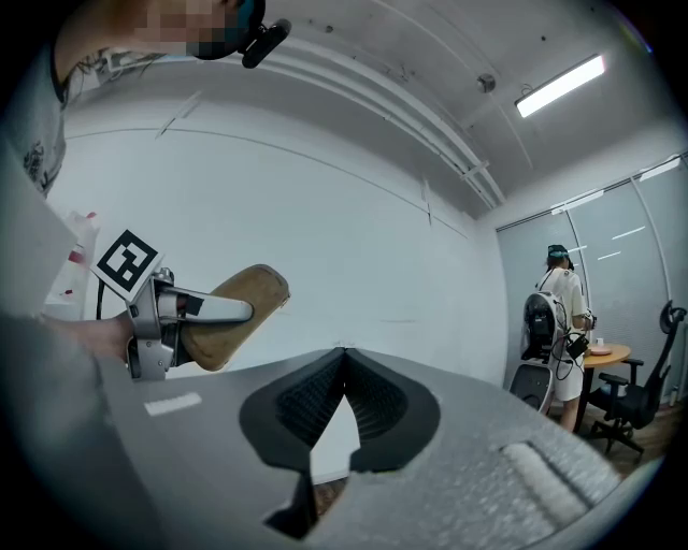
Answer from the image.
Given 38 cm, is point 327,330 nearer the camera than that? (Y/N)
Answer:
N.
